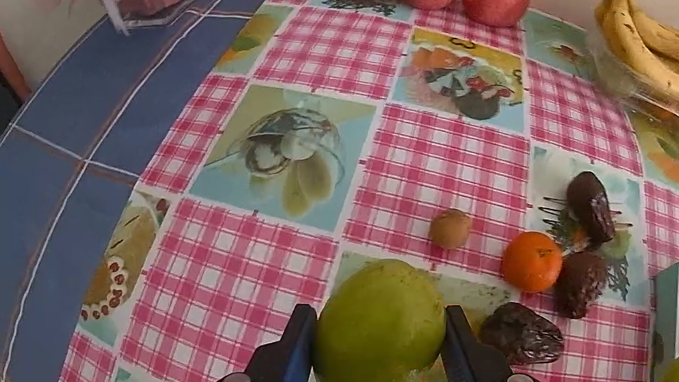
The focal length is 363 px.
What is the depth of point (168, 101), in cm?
28.1
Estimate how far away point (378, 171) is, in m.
0.257
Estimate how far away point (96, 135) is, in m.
0.263
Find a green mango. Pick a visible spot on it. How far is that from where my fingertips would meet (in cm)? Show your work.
Where the fingertips would meet: at (373, 312), depth ~ 13.1 cm
Green mango: at (379, 334), depth ~ 9.2 cm
Forward = object depth - fingertip depth = 9.2 - 13.1 = -3.9 cm
Right of the fingertips ~ 0.2 cm
Down from the fingertips ~ -0.4 cm
Distance = sqrt(forward**2 + right**2 + down**2) = sqrt((-3.9)**2 + 0.2**2 + (-0.4)**2) = 3.9 cm
